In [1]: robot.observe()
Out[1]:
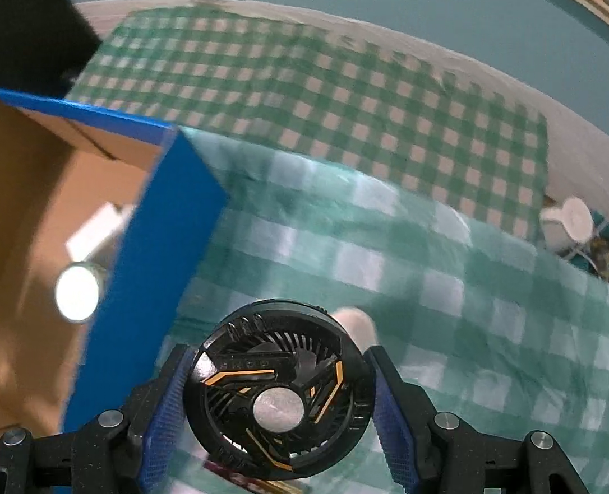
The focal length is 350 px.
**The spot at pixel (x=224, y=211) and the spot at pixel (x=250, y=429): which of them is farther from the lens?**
the spot at pixel (x=224, y=211)

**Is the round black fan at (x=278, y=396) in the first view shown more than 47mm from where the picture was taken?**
yep

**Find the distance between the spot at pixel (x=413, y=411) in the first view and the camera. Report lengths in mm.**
approximately 80mm

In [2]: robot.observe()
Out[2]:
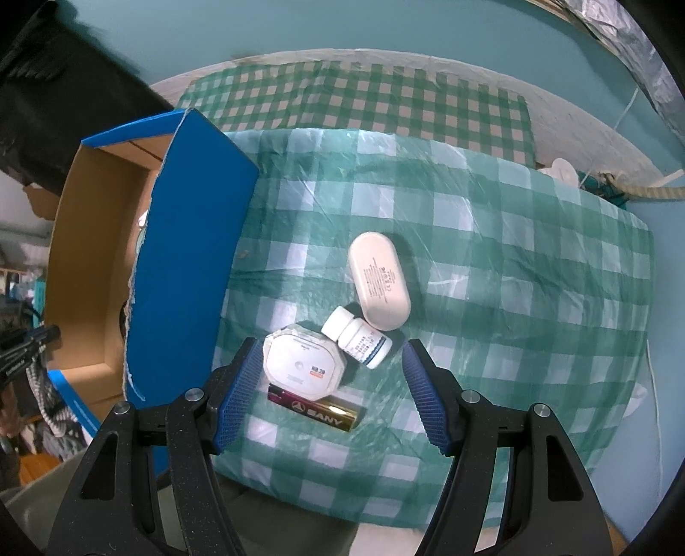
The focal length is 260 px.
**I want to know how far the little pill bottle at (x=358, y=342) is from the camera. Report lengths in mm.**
approximately 183mm

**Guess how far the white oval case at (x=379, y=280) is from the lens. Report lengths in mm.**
approximately 184mm

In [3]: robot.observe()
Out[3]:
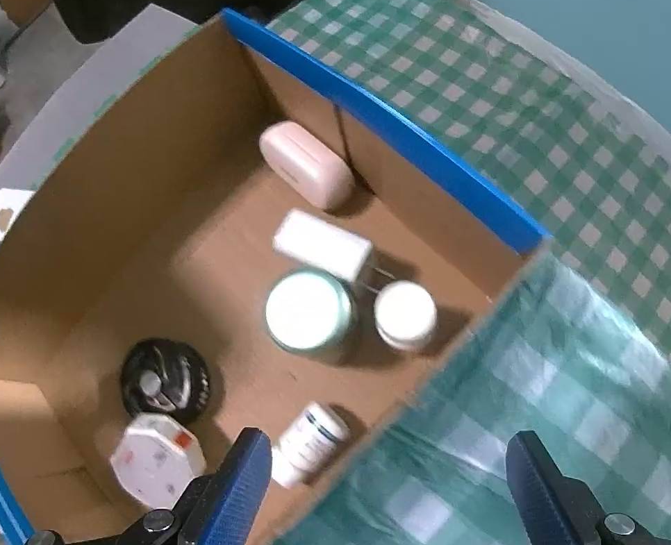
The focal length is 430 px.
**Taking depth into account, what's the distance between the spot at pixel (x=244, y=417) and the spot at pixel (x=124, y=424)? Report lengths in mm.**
approximately 99mm

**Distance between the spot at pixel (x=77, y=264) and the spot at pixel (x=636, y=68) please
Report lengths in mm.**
approximately 790mm

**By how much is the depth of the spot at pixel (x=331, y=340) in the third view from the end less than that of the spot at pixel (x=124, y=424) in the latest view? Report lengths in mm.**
166mm

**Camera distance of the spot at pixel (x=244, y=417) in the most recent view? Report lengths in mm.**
approximately 258mm

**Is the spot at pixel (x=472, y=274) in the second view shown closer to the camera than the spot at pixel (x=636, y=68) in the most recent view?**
yep

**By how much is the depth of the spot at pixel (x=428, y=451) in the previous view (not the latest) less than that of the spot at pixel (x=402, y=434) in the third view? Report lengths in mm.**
53mm

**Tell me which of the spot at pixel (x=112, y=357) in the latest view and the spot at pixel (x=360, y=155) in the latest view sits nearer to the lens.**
the spot at pixel (x=360, y=155) in the latest view

